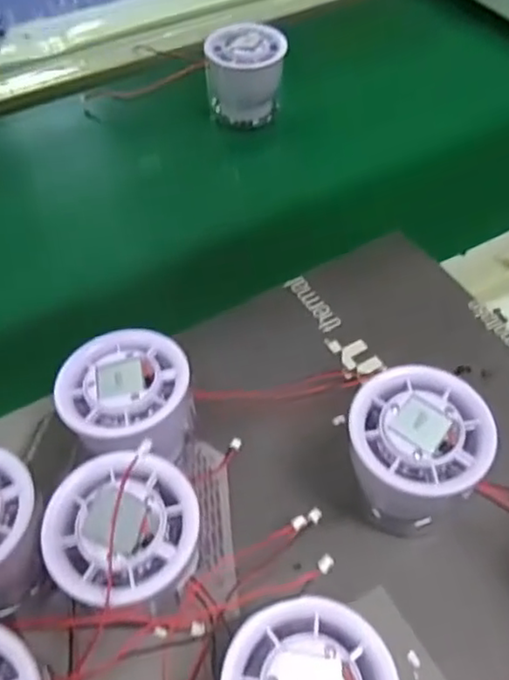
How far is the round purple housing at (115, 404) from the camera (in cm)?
30.5
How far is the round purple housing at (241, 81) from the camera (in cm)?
49.0
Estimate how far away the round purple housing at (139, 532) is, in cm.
26.5
